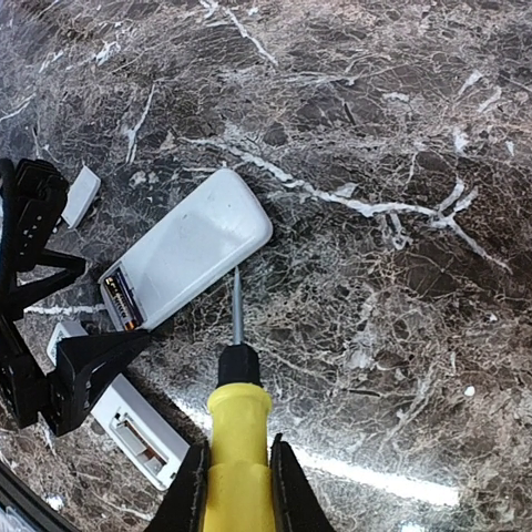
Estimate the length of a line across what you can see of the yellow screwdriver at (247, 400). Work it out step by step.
Actual span: about 1.8 cm
Opposite edges: (208, 400), (270, 400)
Apparent span = 270 - 208 = 62 px
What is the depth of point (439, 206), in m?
0.187
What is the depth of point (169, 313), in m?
0.238
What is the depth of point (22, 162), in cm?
15.3
